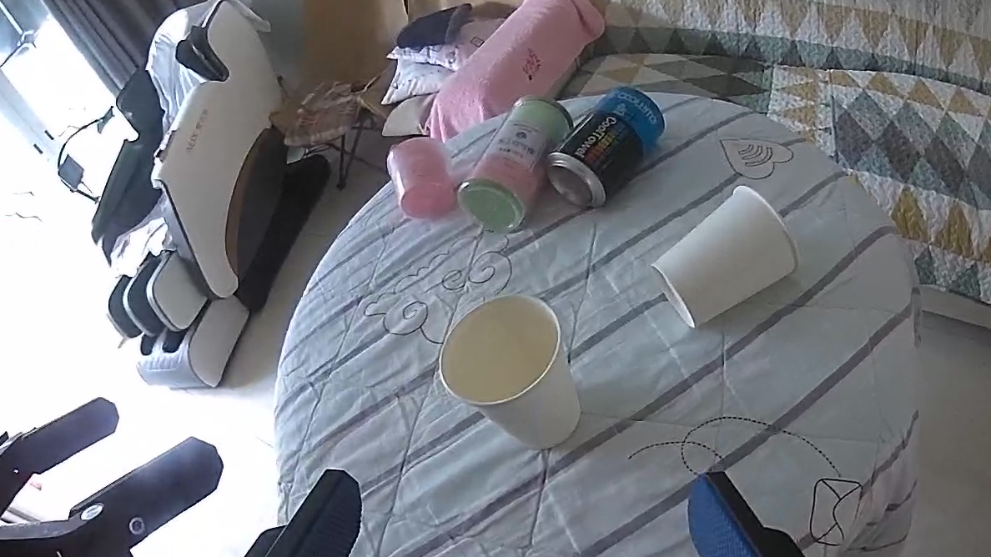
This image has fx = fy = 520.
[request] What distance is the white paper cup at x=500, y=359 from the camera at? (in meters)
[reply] ~0.292 m.
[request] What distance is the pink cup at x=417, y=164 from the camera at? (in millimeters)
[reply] ~490 mm.
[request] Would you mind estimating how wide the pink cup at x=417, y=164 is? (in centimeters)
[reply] ~5.6 cm.
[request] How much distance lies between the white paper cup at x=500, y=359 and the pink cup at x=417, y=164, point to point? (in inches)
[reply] ~11.4 in.
